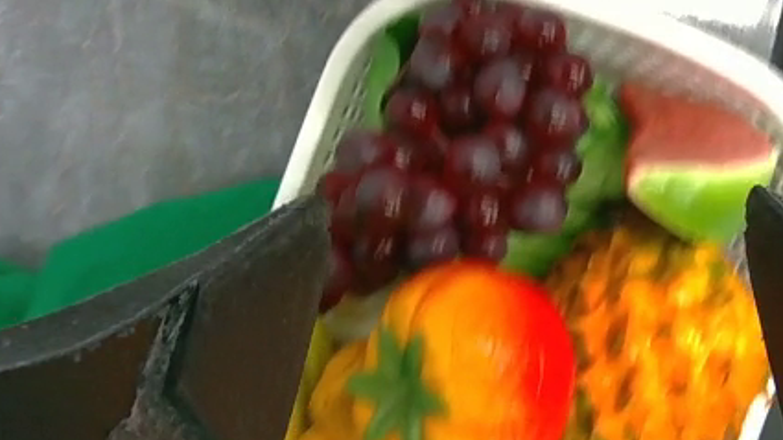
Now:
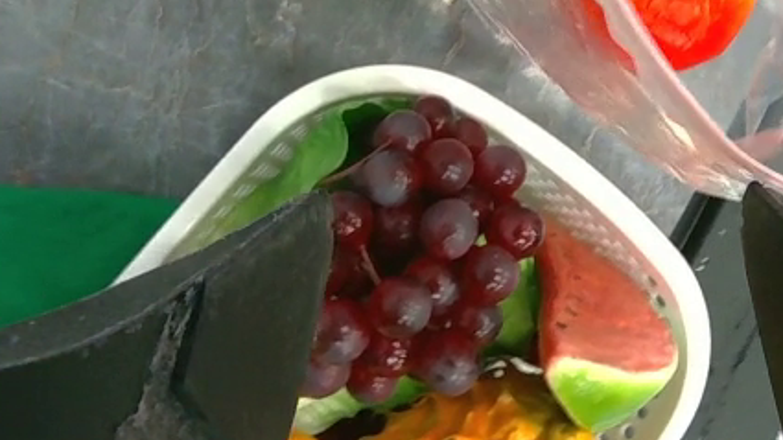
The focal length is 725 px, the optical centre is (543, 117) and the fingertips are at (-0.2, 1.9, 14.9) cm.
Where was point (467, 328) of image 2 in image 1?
[547, 174]
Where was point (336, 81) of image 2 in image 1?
[377, 8]
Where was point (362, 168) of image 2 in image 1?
[410, 63]
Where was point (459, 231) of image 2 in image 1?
[506, 86]
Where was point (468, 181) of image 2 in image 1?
[510, 44]
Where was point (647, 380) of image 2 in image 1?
[743, 173]
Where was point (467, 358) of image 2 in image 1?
[550, 195]
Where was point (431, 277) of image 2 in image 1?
[498, 136]
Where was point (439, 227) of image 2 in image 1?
[490, 90]
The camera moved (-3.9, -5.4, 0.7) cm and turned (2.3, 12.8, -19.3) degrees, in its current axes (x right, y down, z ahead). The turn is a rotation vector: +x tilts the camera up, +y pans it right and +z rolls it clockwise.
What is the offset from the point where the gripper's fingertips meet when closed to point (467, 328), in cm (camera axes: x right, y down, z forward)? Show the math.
Same point in image 1: (547, 174)
Lens distortion: small
With the camera's turn undone = (547, 174) rotated by (-2.3, -12.8, 19.3) degrees = (360, 175)
Parallax in y = 175 - 328 = -153 px
Pixels from centre = 175 - 117 = 58 px
Depth = (focal length * move down - pixels from centre * move ahead) / parallax = (725 * (-5.4) - 58 * 0.7) / (-153) = (-3915 - 40.6) / (-153) = -3955.6 / (-153) = 25.9 cm
Right of the camera = (x - centre x) * depth / focal length = (467 - 543) * 25.9 / 725 = -2.7 cm
Down from the camera = (y - centre y) * depth / focal length = (328 - 117) * 25.9 / 725 = 7.5 cm
From the fingertips = (right, down, depth) - fingertips = (-2.7, 7.5, 25.9) - (-0.2, 1.9, 14.9) = (-2.5, 5.6, 11.0) cm
Between the fingers? no
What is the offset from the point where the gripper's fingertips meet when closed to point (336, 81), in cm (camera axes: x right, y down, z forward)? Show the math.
Same point in image 1: (377, 8)
Lens distortion: small
With the camera's turn undone = (377, 8) rotated by (-2.3, -12.8, 19.3) degrees = (245, -50)
Parallax in y = -50 - 81 = -131 px
Pixels from centre = -50 - 117 = -167 px
Depth = (focal length * move down - pixels from centre * move ahead) / parallax = (725 * (-5.4) - (-167) * 0.7) / (-131) = (-3915 - (-116.9)) / (-131) = -3798.1 / (-131) = 29.0 cm
Right of the camera = (x - centre x) * depth / focal length = (336 - 543) * 29.0 / 725 = -8.3 cm
Down from the camera = (y - centre y) * depth / focal length = (81 - 117) * 29.0 / 725 = -1.4 cm
From the fingertips = (right, down, depth) - fingertips = (-8.3, -1.4, 29.0) - (-0.2, 1.9, 14.9) = (-8.1, -3.3, 14.1) cm
Between the fingers? no
